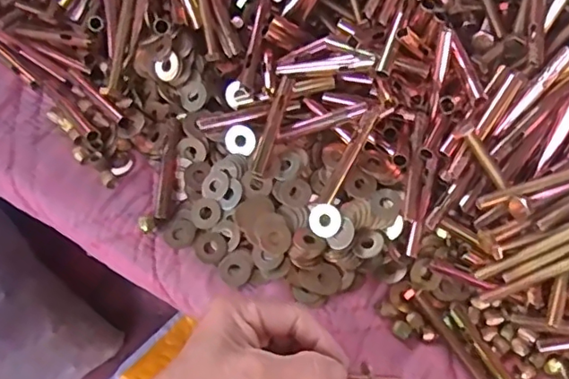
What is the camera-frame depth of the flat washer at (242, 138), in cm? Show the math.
Opposite edges: (224, 140), (256, 140)
Real span across the line of sight ≈ 2.6 cm
Apparent span = 256 − 224 = 32 px
Focal length ≈ 550 px
Distance = focal length × real span ÷ apparent span = 550 × 2.6 ÷ 32 = 44.7 cm
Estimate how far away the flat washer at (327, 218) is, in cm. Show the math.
Opposite edges: (325, 203), (325, 239)
Real span across the line of sight ≈ 2.8 cm
Apparent span = 239 − 203 = 36 px
Distance = focal length × real span ÷ apparent span = 550 × 2.8 ÷ 36 = 42.8 cm
